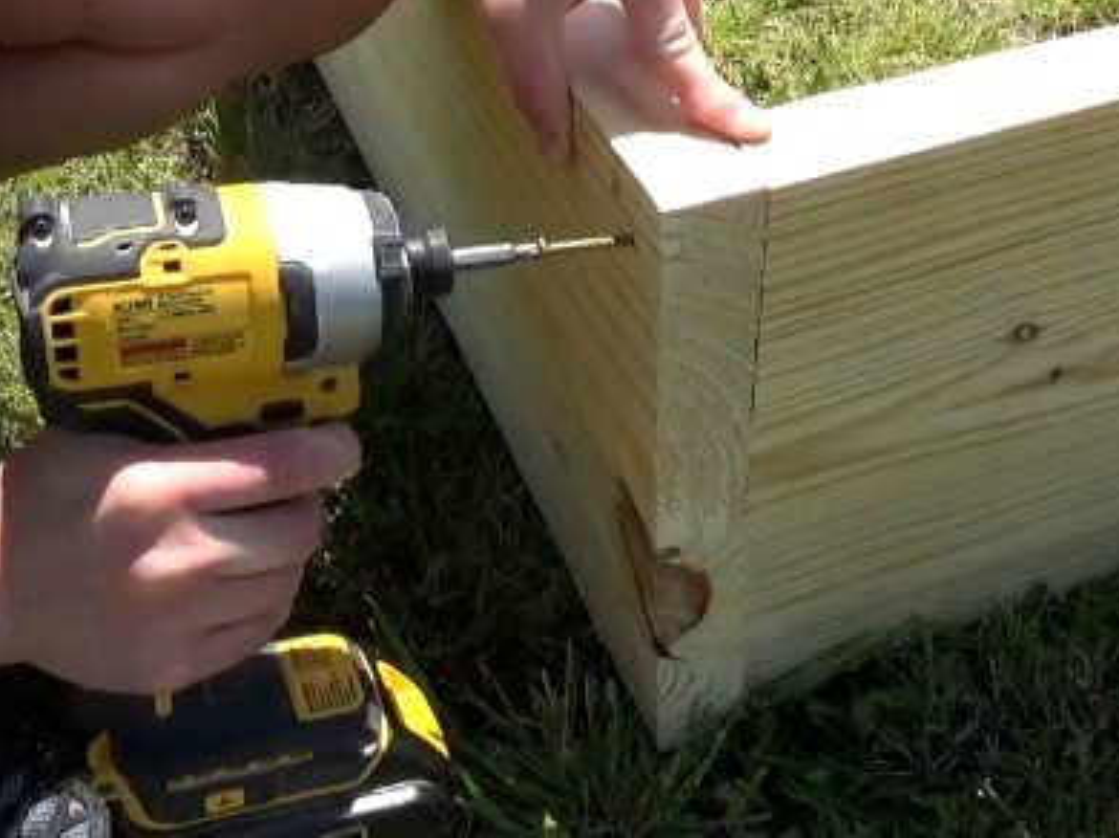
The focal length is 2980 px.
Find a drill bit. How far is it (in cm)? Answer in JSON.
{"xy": [529, 251], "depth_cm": 104.1}
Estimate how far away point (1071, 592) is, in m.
1.199
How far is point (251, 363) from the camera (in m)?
0.987
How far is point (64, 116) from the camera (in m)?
1.209
